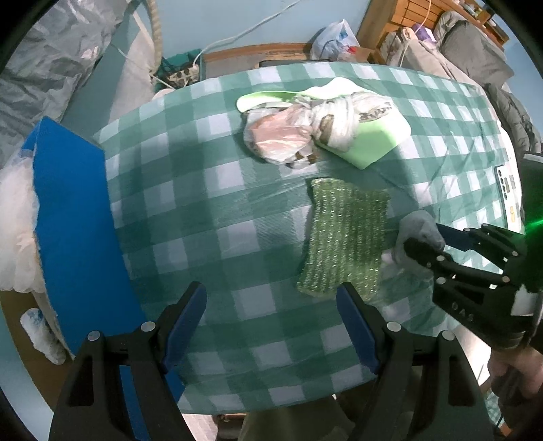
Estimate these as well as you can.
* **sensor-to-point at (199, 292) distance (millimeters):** 101
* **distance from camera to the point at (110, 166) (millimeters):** 185
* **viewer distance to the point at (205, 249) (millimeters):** 182
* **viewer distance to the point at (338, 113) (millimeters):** 148
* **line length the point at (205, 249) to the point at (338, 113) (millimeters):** 167
